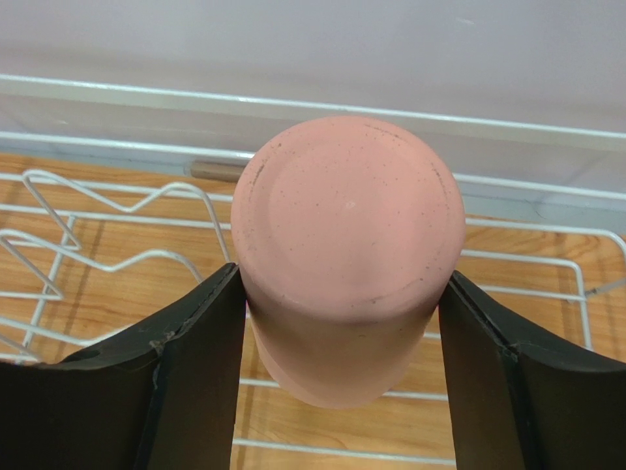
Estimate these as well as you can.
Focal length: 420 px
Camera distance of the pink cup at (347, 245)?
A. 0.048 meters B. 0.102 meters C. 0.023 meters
B. 0.102 meters

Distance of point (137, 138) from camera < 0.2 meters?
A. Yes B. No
B. No

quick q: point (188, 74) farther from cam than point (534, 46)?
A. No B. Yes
B. Yes

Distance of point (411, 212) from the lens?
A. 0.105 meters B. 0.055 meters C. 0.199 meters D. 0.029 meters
A. 0.105 meters

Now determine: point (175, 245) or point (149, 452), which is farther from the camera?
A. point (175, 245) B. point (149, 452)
A. point (175, 245)

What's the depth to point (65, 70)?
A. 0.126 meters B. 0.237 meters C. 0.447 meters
B. 0.237 meters

